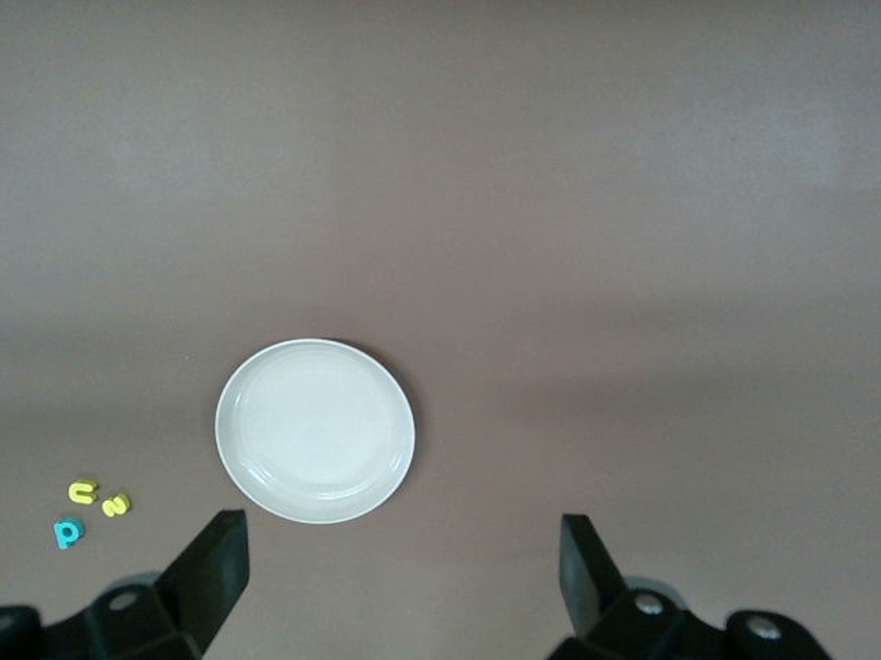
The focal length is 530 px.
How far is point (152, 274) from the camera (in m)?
0.519
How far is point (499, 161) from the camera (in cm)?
50.1
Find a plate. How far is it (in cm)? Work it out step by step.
Location: (313, 422)
Edge pixels: (215, 431), (413, 431)
Apparent size = 413 - 215 = 198 px
Physical size ≈ 19.8 cm
Depth = focal length × physical size / apparent size = 530 × 19.8 / 198 = 53.0 cm
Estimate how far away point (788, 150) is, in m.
0.502
